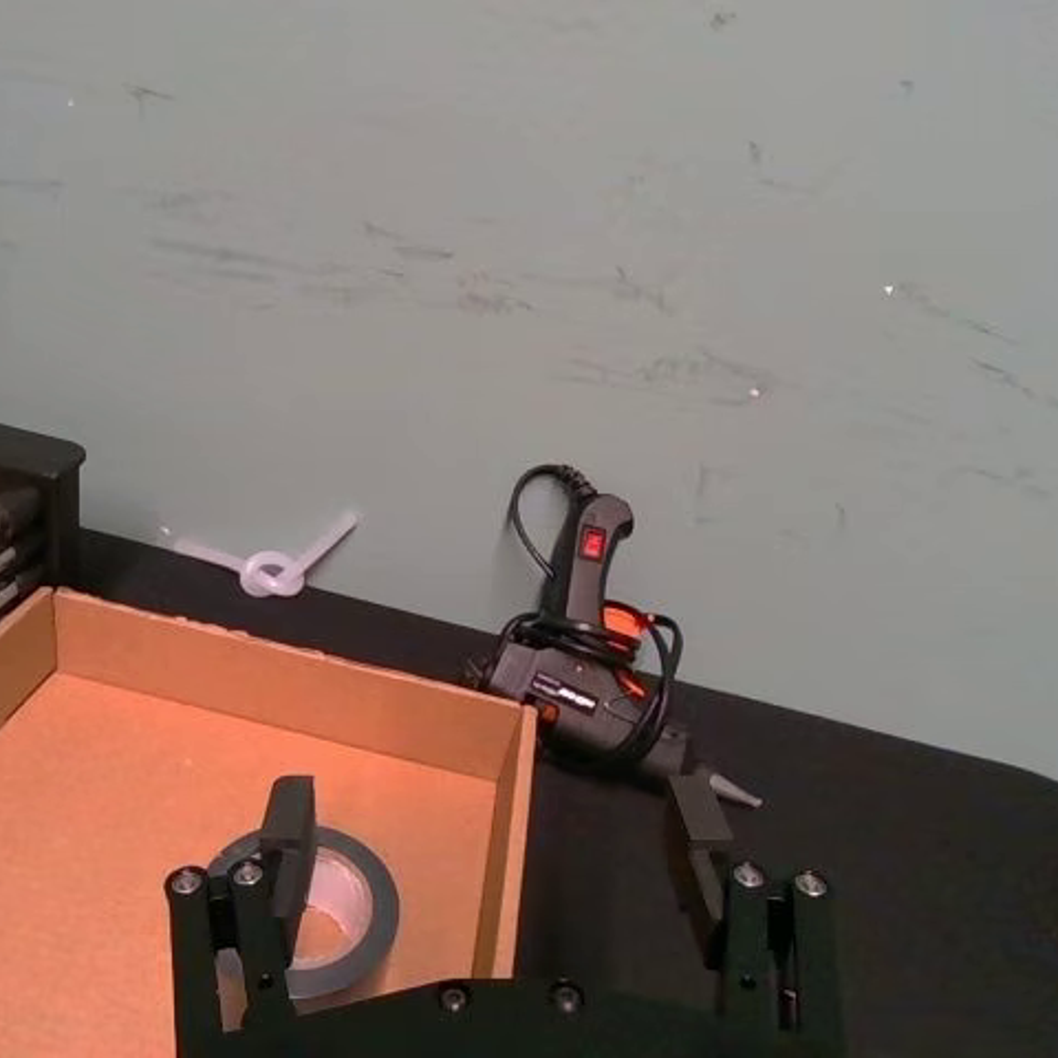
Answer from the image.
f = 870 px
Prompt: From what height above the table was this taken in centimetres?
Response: Approx. 24.5 cm.

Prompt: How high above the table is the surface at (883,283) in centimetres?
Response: Approx. 20.1 cm.

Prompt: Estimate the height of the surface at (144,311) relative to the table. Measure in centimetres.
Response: Approx. 12.3 cm.

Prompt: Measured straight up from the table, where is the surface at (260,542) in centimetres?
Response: Approx. 1.7 cm.

